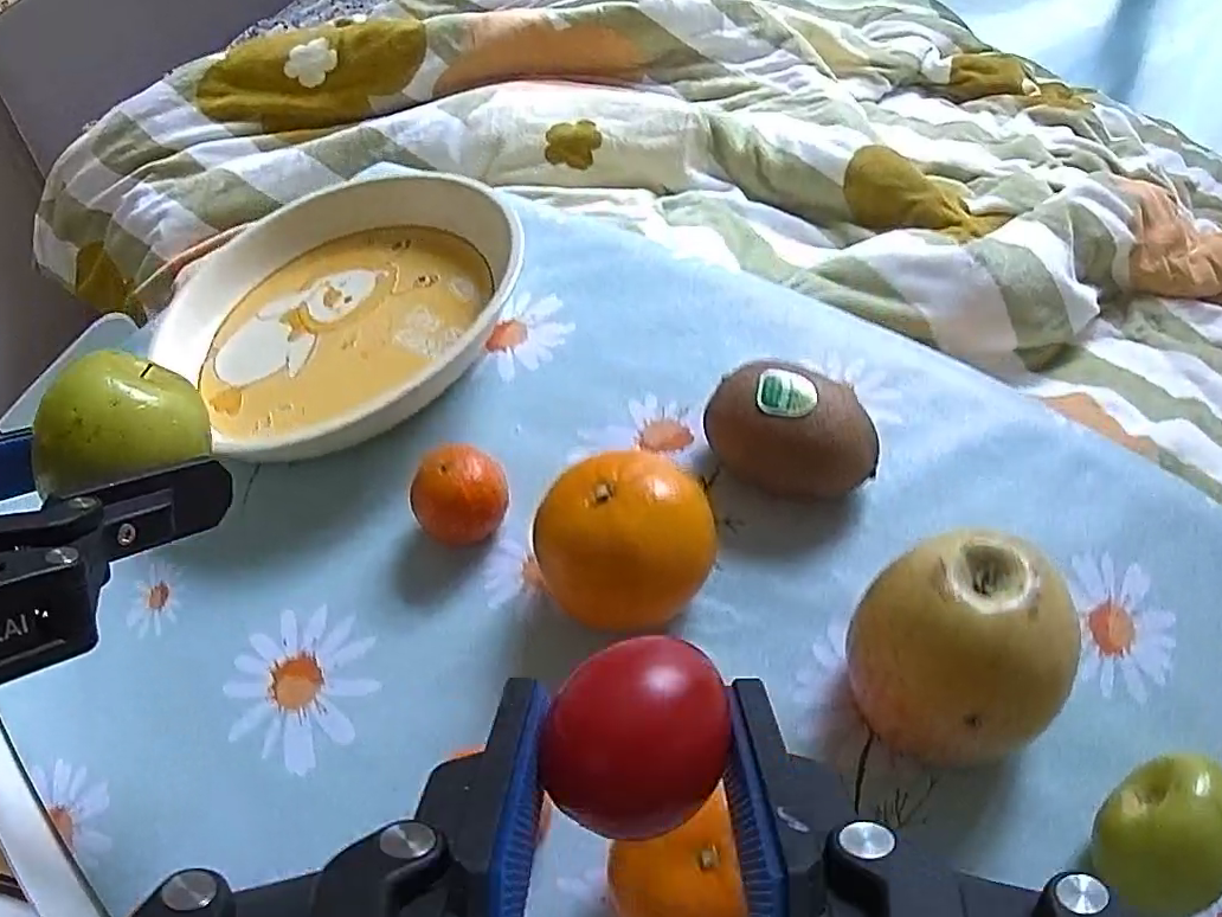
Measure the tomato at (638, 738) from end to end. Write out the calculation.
Real size ≈ 2.8 cm
Edge pixels: (542, 738), (730, 738)
Size in the image = 730 - 542 = 188 px
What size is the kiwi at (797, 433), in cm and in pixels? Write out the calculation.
Real size ≈ 6.5 cm
Edge pixels: (711, 398), (876, 465)
Size in the image = sqrt((876 - 711)^2 + (465 - 398)^2) = 178 px
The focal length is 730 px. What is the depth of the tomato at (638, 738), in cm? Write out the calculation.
Distance from the camera = focal length * real size / size in the image = 730 * 2.8 / 188 = 10.9 cm
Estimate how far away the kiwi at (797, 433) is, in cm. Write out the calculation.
Distance from the camera = focal length * real size / size in the image = 730 * 6.5 / 178 = 26.7 cm
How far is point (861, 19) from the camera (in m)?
0.904
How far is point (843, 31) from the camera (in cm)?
85.5
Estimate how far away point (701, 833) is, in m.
0.167
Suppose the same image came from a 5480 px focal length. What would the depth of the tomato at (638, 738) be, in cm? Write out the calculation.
Distance from the camera = focal length * real size / size in the image = 5480 * 2.8 / 188 = 81.6 cm
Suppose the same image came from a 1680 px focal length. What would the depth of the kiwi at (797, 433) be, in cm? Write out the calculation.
Distance from the camera = focal length * real size / size in the image = 1680 * 6.5 / 178 = 61.3 cm
